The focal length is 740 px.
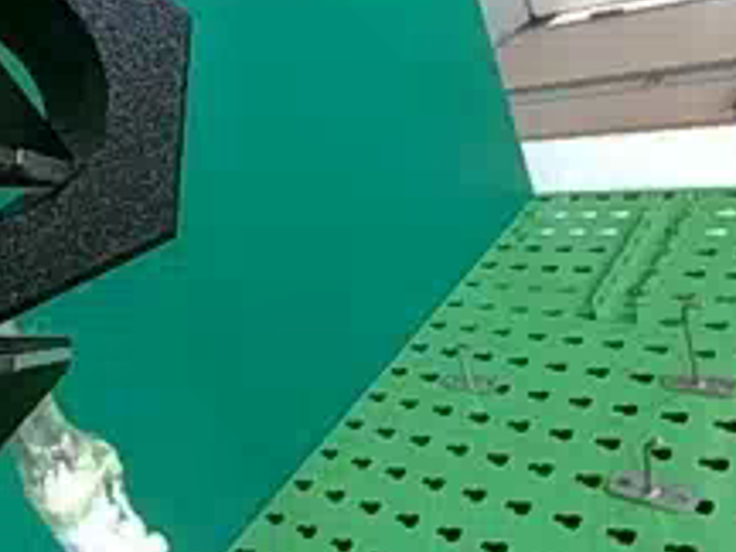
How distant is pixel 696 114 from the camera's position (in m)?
1.54

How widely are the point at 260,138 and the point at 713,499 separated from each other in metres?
0.56

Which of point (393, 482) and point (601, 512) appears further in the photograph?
point (393, 482)

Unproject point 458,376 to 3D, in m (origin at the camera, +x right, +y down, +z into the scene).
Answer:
(0.109, 0.122, 0.899)

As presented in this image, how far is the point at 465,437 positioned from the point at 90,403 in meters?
0.39

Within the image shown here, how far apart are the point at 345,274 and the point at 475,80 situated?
15.51 inches

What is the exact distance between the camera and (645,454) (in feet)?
2.15

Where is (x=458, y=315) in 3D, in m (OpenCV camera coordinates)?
(0.123, 0.053, 1.013)

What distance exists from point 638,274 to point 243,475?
1.797 feet

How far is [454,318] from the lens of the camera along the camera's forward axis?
1010 mm

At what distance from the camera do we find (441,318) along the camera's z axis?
102.4 centimetres

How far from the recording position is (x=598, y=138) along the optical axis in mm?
1651

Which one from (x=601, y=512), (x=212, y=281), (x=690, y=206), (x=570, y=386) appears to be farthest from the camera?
(x=690, y=206)

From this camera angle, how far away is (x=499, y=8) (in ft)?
8.50

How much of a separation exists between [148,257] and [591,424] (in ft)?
1.55

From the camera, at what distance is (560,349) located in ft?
2.87

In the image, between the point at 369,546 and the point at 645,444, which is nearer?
the point at 645,444

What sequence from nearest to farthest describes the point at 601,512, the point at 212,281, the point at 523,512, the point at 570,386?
the point at 601,512, the point at 523,512, the point at 212,281, the point at 570,386

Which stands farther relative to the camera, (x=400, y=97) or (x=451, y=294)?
(x=451, y=294)

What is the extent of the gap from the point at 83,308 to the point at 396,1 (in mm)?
573

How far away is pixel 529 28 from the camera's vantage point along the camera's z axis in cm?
266.1

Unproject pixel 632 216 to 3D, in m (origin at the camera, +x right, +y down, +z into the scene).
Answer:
(0.386, -0.088, 1.074)

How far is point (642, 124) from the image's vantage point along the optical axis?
1.61 m
